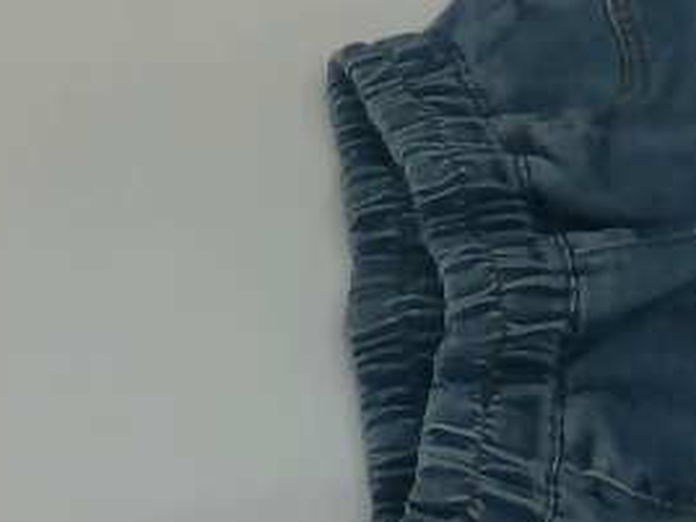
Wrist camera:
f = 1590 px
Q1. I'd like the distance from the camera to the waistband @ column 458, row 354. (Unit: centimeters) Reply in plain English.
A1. The camera is separated from the waistband @ column 458, row 354 by 47.7 cm.

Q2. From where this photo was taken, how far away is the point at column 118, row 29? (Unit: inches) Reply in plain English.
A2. The point at column 118, row 29 appears at a camera distance of 23.0 in.

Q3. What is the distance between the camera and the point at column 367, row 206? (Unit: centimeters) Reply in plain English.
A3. The range from the camera to the point at column 367, row 206 is 52.1 cm.

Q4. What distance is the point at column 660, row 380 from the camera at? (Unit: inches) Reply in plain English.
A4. The range from the camera to the point at column 660, row 380 is 18.5 in.

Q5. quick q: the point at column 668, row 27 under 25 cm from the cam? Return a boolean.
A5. false

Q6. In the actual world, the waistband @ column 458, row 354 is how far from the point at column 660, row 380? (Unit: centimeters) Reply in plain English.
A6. Taking depth into account, the waistband @ column 458, row 354 and the point at column 660, row 380 are 6.2 cm apart.

